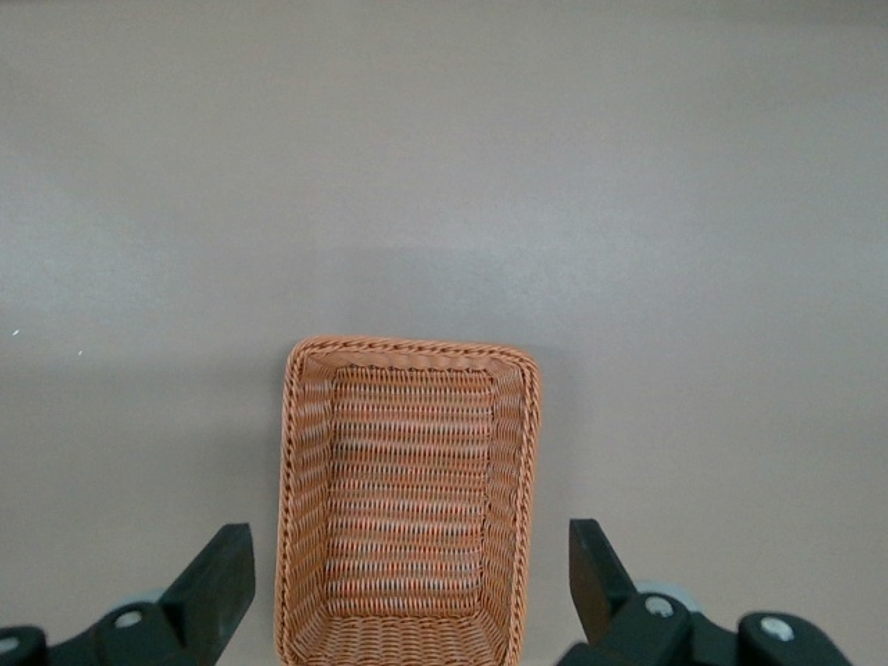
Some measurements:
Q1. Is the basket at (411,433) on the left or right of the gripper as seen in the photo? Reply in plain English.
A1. To grasp the basket at (411,433), the jaws have to slide left.

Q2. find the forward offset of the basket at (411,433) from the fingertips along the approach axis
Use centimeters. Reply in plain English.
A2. The approach depth from the fingertips to the basket at (411,433) is about 39.9 cm.

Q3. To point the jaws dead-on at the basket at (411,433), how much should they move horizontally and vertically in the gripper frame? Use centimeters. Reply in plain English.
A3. Aligning the claw with the basket at (411,433) in the gripper's frame takes 2.4 cm left and 9.1 cm down.

